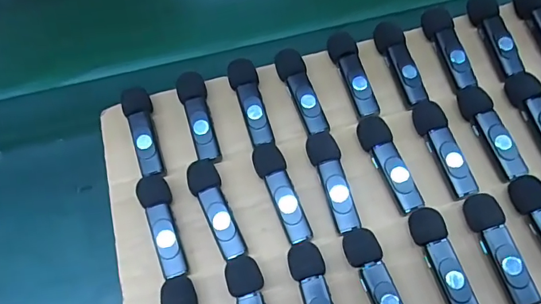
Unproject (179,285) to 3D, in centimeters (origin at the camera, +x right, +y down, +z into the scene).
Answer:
(-5.2, 7.6, 25.6)

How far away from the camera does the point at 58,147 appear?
0.354 metres

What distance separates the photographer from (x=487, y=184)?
0.284m

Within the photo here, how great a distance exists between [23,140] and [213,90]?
166mm

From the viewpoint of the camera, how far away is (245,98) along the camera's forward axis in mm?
298

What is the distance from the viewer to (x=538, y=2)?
12.48 inches

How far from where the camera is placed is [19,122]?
365 mm

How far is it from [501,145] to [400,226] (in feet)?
0.261

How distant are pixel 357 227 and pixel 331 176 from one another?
3.4 centimetres

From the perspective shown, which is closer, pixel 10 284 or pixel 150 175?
pixel 150 175

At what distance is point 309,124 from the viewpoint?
0.966ft

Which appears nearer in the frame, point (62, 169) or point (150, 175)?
point (150, 175)

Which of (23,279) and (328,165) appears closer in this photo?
(328,165)

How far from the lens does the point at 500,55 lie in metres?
0.307

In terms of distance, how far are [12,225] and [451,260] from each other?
0.303 meters

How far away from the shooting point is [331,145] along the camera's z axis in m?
0.286

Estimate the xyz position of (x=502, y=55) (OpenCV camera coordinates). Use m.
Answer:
(0.157, -0.066, 0.307)

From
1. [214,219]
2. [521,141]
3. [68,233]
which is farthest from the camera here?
[68,233]

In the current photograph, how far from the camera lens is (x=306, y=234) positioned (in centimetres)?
26.7

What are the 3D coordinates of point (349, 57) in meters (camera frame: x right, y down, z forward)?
(0.053, -0.064, 0.305)

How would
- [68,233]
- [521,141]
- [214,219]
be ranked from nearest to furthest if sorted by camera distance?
[214,219]
[521,141]
[68,233]

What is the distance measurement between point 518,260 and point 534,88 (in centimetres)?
11.5

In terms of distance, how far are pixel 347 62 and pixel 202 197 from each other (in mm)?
132
